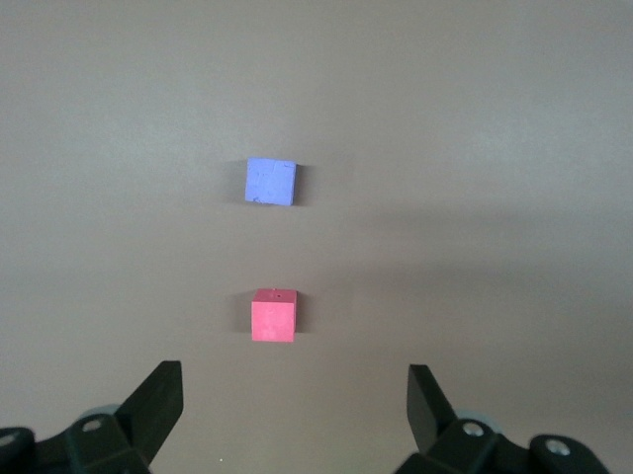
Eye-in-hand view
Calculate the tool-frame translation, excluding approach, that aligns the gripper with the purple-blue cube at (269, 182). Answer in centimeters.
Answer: It's 6 cm to the left and 11 cm up in the gripper's frame.
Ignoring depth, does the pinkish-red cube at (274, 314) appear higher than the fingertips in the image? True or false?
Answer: True.
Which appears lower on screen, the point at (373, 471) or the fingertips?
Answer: In the photo, the point at (373, 471) appears lower than the fingertips.
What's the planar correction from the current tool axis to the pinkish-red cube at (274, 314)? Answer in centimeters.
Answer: To line the gripper up with the pinkish-red cube at (274, 314) in its own frame, it should move 5 cm to the left and 7 cm down.
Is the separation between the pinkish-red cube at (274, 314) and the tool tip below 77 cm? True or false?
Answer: true
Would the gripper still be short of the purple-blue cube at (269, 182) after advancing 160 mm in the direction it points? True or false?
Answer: true
